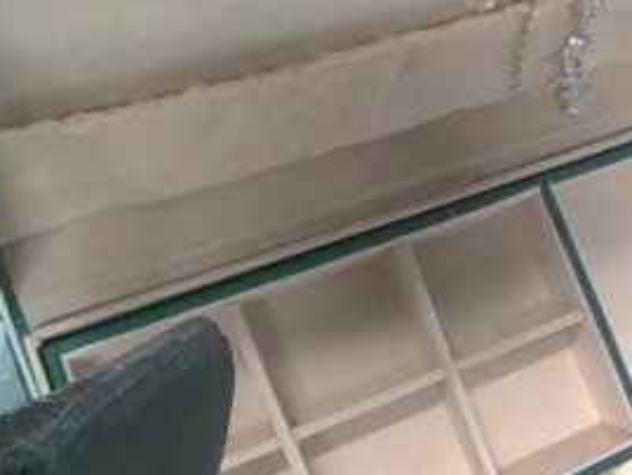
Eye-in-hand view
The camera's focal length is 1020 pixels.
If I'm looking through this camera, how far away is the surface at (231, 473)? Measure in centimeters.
Roughly 28.6 cm from the viewpoint.
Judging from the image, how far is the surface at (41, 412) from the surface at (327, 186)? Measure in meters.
Straight line: 0.185 m.
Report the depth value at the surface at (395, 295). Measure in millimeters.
304 mm or so.
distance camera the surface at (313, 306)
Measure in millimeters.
The surface at (313, 306) sits about 300 mm away.
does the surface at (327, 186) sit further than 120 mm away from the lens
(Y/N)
Y
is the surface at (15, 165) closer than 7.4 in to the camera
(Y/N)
N
